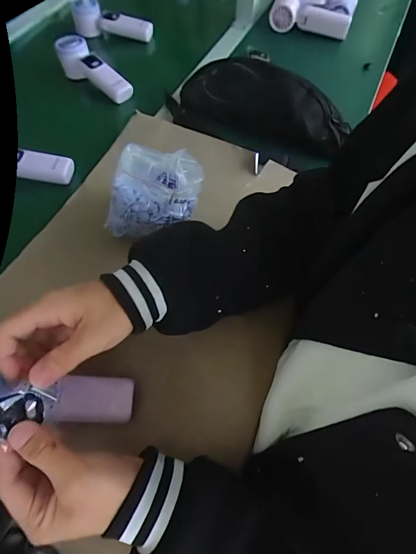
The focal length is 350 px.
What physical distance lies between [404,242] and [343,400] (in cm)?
11.6

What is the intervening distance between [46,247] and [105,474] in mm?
361

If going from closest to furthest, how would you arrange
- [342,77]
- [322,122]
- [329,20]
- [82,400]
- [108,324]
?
[108,324]
[82,400]
[322,122]
[329,20]
[342,77]

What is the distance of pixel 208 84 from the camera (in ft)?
1.999

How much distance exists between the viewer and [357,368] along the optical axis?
0.751ft

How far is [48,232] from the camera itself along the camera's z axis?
1.697 ft

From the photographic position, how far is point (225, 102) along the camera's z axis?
0.617m

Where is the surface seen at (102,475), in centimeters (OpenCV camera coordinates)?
(-7.7, 14.4, 25.7)

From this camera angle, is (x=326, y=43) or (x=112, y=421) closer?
(x=112, y=421)

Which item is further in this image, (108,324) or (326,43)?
(326,43)

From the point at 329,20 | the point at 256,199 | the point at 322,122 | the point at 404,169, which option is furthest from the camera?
the point at 329,20

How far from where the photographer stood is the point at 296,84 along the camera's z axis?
540mm

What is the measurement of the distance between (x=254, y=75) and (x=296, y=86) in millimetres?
84

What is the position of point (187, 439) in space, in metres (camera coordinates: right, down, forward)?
(-0.021, 0.164, 0.357)

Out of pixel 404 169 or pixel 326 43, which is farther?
pixel 326 43

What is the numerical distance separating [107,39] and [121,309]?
73.6 centimetres

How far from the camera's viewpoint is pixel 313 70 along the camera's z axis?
963 millimetres

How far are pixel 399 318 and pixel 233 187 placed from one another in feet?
1.248

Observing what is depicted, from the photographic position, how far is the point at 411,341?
195 mm

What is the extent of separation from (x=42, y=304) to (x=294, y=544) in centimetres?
26.9

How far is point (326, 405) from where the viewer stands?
277 mm

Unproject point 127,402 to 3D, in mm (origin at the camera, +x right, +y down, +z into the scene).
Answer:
(-79, 123, 348)

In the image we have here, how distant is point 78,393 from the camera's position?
0.333 meters
